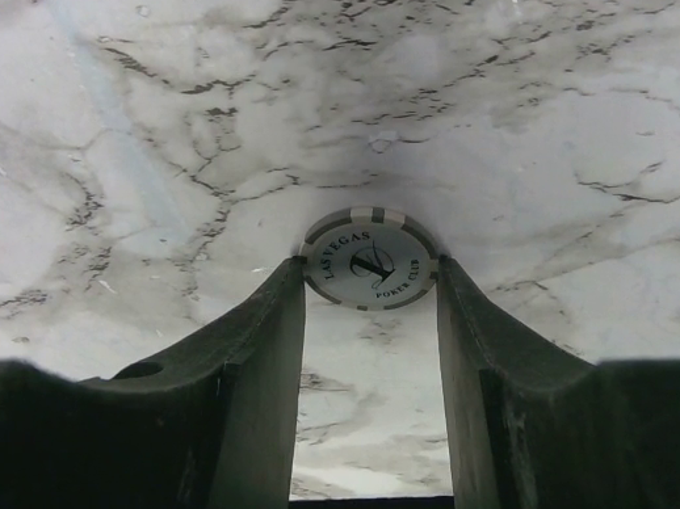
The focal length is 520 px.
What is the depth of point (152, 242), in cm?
14.6
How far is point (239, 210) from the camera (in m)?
0.137
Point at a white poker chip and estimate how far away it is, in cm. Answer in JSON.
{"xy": [370, 259], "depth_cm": 14.4}
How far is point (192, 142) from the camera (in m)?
0.123
